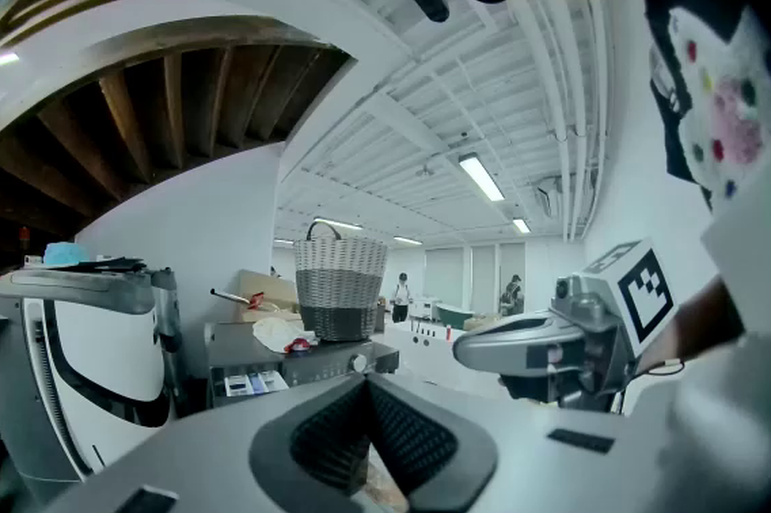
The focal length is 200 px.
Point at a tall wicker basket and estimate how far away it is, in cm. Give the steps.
Pixel: (338, 272)
Edges: (296, 276), (379, 290)
Size in pixels = sqrt((379 - 296)^2 + (290 - 276)^2) = 84 px
Real size: about 35.4 cm
Depth = focal length * real size / size in pixels = 200 * 35.4 / 84 = 84.3 cm
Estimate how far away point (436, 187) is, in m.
3.07
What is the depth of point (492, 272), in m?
5.00
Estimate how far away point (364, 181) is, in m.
3.10
